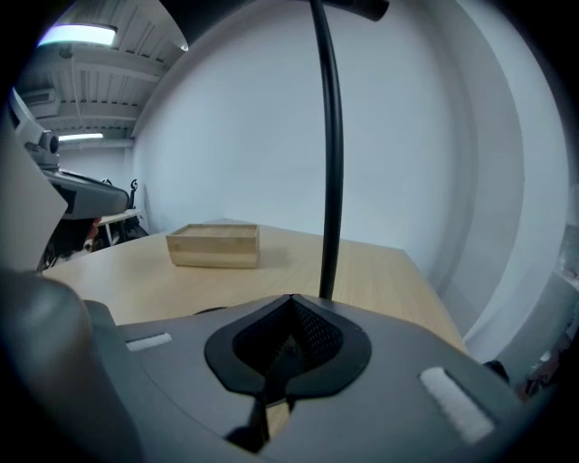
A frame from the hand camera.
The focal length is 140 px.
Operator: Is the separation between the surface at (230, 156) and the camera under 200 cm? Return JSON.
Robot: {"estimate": true}
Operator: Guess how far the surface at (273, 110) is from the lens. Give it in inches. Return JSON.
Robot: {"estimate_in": 21.9}
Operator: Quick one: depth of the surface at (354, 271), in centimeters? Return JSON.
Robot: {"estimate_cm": 32.3}
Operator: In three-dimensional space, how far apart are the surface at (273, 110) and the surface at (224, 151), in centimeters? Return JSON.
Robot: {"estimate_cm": 39.3}
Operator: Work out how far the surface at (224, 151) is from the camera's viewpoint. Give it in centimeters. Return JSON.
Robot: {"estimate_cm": 74.5}
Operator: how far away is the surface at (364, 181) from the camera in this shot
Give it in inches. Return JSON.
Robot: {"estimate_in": 18.7}
